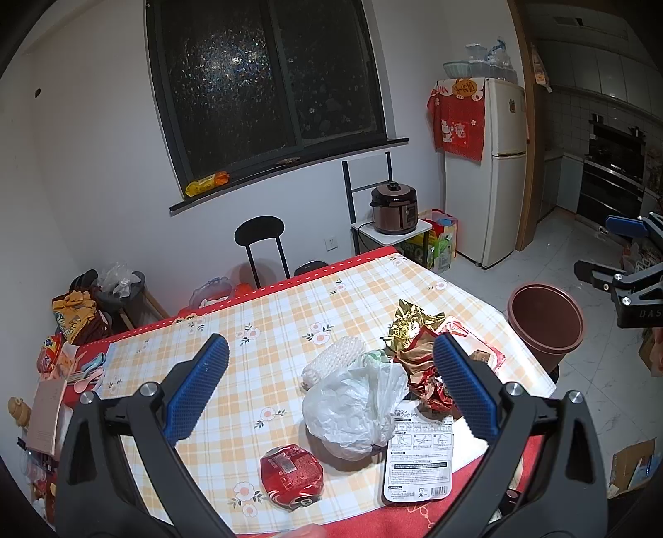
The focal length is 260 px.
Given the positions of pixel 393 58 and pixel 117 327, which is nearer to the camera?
pixel 117 327

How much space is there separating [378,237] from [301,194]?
525mm

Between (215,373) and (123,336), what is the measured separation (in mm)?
902

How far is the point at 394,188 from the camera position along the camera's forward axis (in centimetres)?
140.7

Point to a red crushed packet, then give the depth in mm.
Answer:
(292, 472), 288 mm

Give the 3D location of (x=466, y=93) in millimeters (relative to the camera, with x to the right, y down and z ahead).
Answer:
(855, -1092, 1177)

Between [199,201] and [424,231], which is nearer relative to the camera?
[199,201]

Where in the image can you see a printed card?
(419, 459)

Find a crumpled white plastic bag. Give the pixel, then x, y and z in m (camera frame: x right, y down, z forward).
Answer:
[352,410], at (0.027, 0.185, 0.287)

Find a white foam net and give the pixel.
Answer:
[332,358]

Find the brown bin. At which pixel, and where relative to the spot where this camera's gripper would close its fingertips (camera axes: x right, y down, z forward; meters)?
[545, 321], offset (0.671, 0.141, 0.447)

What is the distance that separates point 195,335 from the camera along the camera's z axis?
619mm

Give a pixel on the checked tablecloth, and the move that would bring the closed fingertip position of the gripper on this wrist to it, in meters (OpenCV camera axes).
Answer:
[265,323], offset (-0.168, 0.114, 0.496)

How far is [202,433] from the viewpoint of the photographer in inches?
14.79

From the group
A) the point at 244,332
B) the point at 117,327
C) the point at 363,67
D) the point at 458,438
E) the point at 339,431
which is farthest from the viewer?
the point at 363,67

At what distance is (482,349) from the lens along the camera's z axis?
37.3cm

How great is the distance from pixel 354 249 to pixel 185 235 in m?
1.159

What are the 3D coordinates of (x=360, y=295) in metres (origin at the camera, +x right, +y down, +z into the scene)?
(0.074, 0.078, 0.652)

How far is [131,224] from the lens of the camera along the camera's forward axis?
107.3 cm

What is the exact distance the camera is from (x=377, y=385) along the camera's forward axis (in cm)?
28.8

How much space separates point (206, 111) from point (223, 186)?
1.527 feet

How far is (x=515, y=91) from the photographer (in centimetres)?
103.4

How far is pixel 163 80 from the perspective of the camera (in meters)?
0.874
